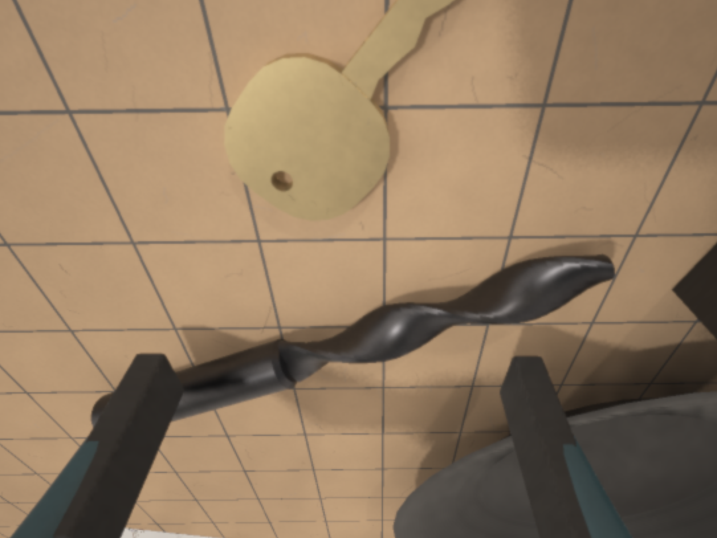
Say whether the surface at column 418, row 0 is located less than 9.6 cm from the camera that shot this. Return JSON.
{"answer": true}
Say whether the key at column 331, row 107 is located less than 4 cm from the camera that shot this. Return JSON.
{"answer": false}
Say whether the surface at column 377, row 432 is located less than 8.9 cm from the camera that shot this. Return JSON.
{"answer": false}
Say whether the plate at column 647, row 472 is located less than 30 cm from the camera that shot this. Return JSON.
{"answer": true}
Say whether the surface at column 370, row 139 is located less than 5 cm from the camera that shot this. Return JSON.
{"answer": false}
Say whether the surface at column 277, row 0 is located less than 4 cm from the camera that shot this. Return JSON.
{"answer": false}
